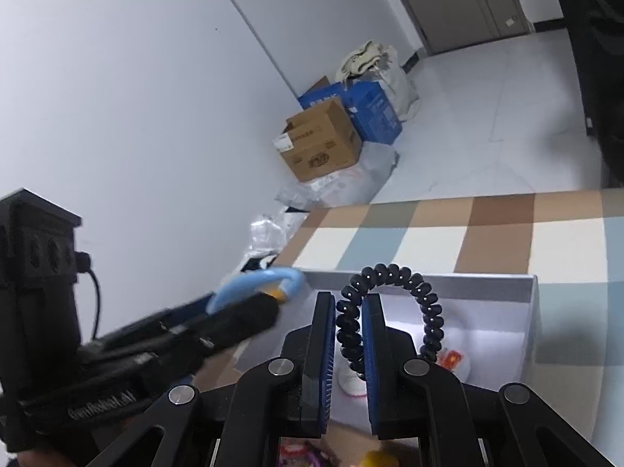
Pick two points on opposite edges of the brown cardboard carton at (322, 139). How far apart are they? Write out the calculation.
Physical size ≈ 29.4 cm
Opposite edges: (284, 159), (352, 125)
Apparent size = √((352 − 284)² + (159 − 125)²) = 76 px
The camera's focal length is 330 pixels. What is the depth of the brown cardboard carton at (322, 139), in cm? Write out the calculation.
Depth = focal length × physical size / apparent size = 330 × 29.4 / 76 = 127.7 cm
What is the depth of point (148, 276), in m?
0.908
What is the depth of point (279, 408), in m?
0.070
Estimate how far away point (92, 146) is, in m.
0.758
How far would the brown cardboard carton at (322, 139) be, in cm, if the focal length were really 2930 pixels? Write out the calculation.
Depth = focal length × physical size / apparent size = 2930 × 29.4 / 76 = 1133.4 cm
